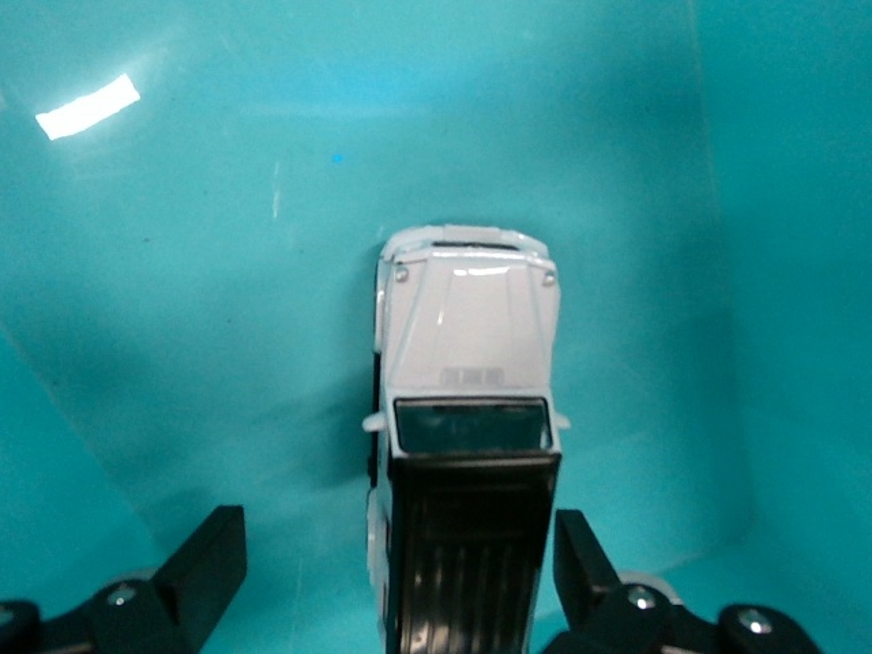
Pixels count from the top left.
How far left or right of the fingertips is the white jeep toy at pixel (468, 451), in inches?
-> Right: 0.7 inches
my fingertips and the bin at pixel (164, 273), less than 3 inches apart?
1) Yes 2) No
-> 2)
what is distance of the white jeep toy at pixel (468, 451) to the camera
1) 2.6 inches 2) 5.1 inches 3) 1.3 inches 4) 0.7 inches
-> 2)
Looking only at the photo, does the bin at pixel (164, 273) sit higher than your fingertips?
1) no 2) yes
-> 2)
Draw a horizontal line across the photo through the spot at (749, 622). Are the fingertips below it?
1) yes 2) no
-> 2)
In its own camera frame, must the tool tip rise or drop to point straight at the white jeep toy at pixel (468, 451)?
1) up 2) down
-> 1)
